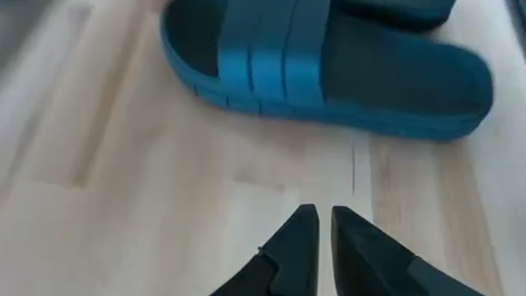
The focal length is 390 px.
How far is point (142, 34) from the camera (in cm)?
29.4
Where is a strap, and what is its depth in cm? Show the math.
Pixel: (276, 20)
Opposite edges: (222, 30), (323, 41)
Apparent size = √((323 − 222)² + (41 − 30)²) = 102 px
Physical size ≈ 6.3 cm
Depth = focal length × physical size ÷ apparent size = 390 × 6.3 ÷ 102 = 24.1 cm
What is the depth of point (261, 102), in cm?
25.4
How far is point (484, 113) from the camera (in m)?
0.25
